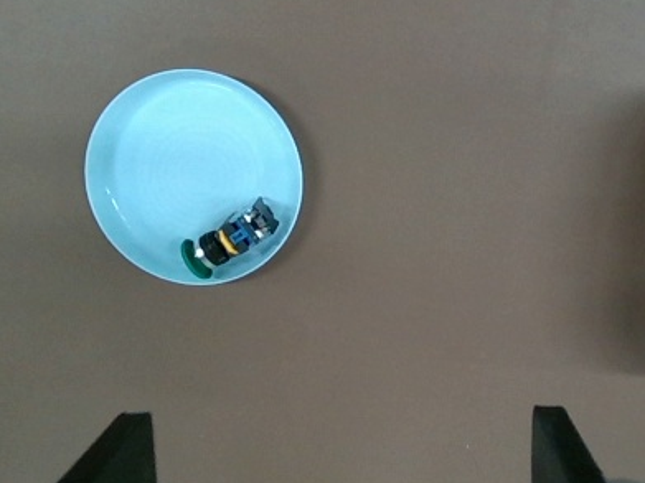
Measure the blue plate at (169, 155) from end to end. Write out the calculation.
Physical size ≈ 18.7 cm
Opposite edges: (84, 178), (304, 178)
Size in the image = 304 − 84 = 220 px
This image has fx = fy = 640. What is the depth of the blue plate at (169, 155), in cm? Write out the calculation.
Distance from the camera = focal length × physical size ÷ size in the image = 640 × 18.7 ÷ 220 = 54.4 cm
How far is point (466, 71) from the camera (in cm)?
52.9
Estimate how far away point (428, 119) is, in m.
0.537
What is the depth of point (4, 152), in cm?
55.3
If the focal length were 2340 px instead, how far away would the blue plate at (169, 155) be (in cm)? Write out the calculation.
Distance from the camera = focal length × physical size ÷ size in the image = 2340 × 18.7 ÷ 220 = 198.9 cm
